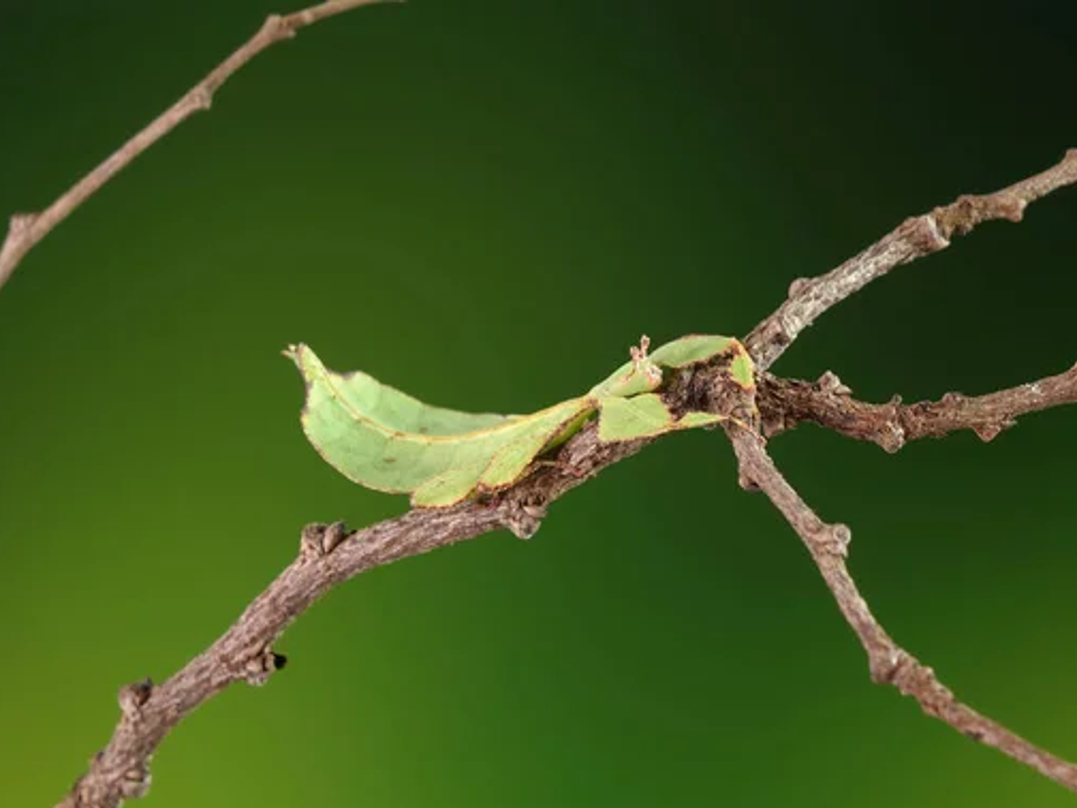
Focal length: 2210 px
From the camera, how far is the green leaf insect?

31.8 centimetres

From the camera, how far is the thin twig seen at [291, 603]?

31.9 centimetres

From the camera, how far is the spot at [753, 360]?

31.3 centimetres

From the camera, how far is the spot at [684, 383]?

31.0 centimetres

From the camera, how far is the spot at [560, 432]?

30.8 centimetres

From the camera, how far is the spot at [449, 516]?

31.2 centimetres

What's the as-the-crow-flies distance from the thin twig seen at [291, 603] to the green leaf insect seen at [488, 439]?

3.7 centimetres

